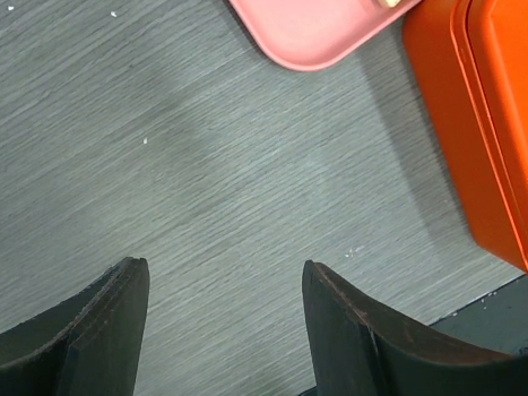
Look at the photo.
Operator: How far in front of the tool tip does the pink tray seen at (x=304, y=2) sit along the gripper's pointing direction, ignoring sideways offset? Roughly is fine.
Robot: The gripper's remaining advance to be level with the pink tray seen at (x=304, y=2) is 7 inches.
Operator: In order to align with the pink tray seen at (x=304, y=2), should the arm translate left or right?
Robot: Relative to my fingers, the pink tray seen at (x=304, y=2) is on my right.
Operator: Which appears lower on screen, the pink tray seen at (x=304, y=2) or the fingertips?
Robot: In the frame, the fingertips appear lower than the pink tray seen at (x=304, y=2).
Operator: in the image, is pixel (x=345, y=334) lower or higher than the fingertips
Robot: Pixel (x=345, y=334) is lower in the image.
